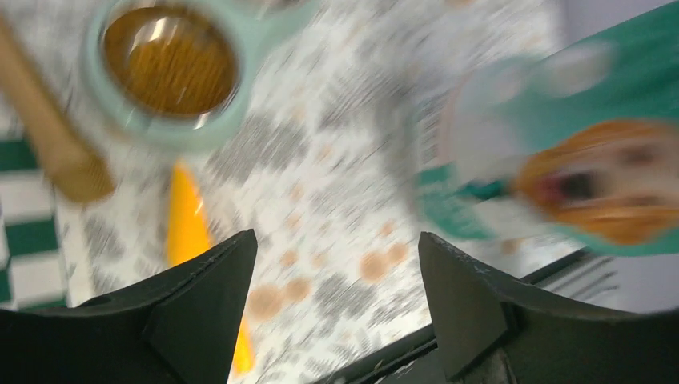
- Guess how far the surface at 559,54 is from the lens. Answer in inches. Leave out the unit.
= 10.8
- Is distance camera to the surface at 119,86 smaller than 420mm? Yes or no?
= yes
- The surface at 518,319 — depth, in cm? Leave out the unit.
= 6.8
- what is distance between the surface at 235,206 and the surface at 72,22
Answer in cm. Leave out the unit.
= 23.1
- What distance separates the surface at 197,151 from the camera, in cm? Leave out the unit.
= 36.3
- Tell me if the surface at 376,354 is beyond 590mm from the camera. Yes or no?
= no
